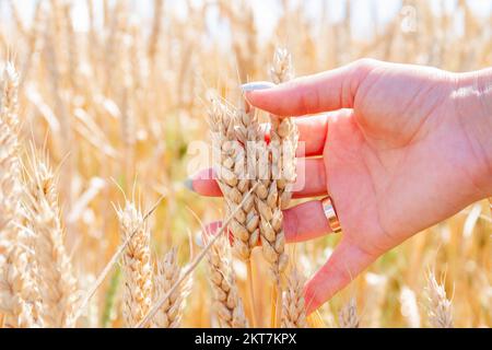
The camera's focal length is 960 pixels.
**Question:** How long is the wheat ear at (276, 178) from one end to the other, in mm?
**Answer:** 113 mm

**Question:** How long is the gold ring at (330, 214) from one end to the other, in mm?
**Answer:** 20 mm

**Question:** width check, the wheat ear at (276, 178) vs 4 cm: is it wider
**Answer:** no

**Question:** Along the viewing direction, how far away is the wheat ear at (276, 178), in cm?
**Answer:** 44.6 cm

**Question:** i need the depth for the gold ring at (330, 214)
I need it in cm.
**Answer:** 53.4 cm

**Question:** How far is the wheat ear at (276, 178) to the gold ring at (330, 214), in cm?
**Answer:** 9.6 cm

